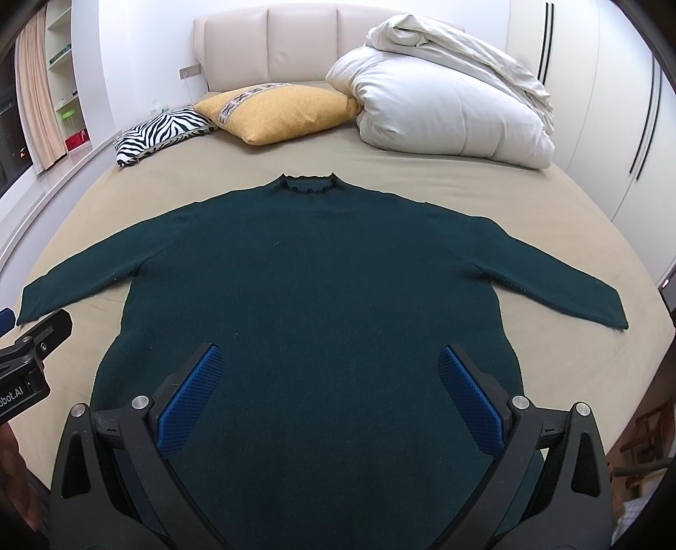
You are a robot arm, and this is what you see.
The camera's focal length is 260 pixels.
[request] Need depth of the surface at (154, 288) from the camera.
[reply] approx. 12.4 inches
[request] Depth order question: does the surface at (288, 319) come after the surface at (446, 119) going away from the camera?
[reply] no
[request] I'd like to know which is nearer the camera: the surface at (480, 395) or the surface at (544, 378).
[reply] the surface at (480, 395)
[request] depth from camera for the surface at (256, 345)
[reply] approx. 10.8 inches
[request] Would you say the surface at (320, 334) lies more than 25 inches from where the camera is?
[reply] no
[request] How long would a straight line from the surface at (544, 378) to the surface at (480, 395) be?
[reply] approx. 11.8 inches
